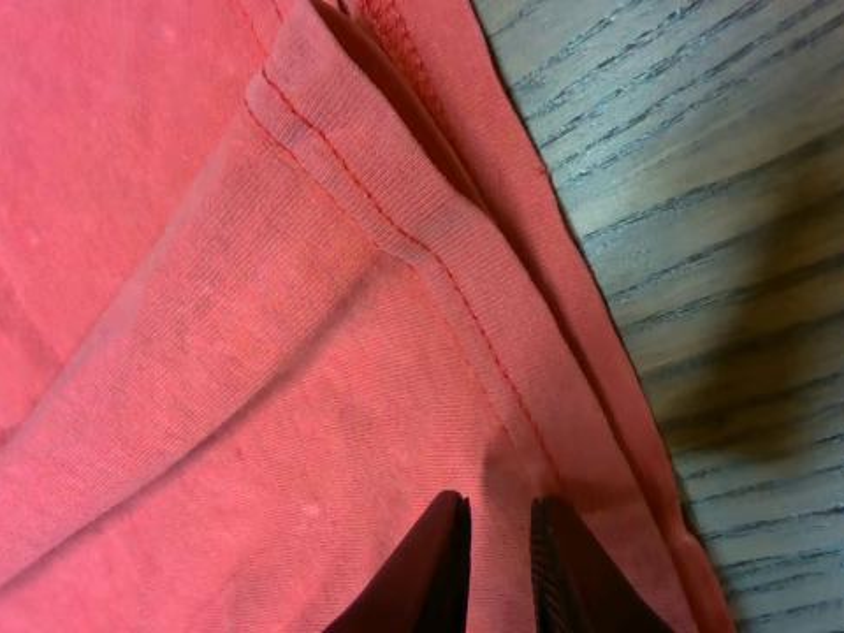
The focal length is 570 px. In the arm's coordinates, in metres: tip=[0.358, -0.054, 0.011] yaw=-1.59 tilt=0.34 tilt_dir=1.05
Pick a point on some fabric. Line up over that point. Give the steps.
Fabric: pixel (278, 336)
Where the gripper would land: (517, 484)
Error right in the picture ≈ -0.047 m
Error up in the picture ≈ 0.024 m
Picture right, in the arm's axes = (cos(yaw), sin(yaw)) = (cos(-1.59), sin(-1.59)) = (-0.019, -1.000)
Picture up, in the arm's axes = (-sin(yaw), cos(yaw)) = (1.000, -0.019)
Move = error right · picture right + error up · picture up = -0.047 · (-0.019, -1.000) + 0.024 · (1.000, -0.019) = (0.025, 0.047) m
Target = tip + move = (0.358, -0.054) + (0.025, 0.047) = (0.383, -0.007) m
Distance to move = √(0.025² + 0.047²) = 0.053 m
Lined up before the move (within 0.02 m)? 0.053 ≥ 0.02, so no
